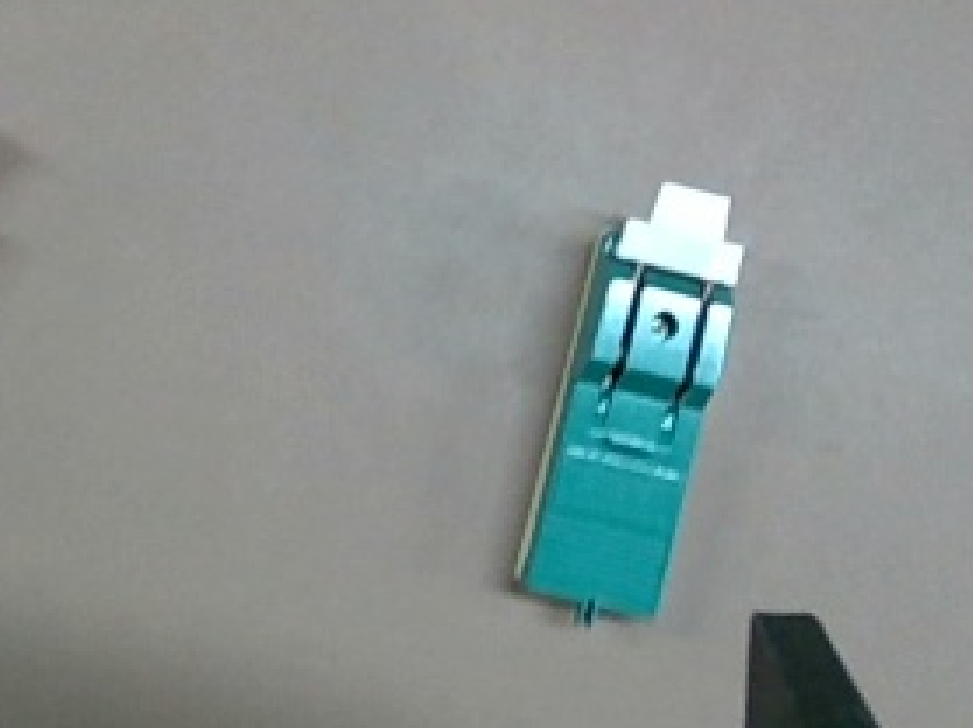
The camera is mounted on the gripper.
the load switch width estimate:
5 cm.
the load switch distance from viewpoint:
43 cm.
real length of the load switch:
14 cm.
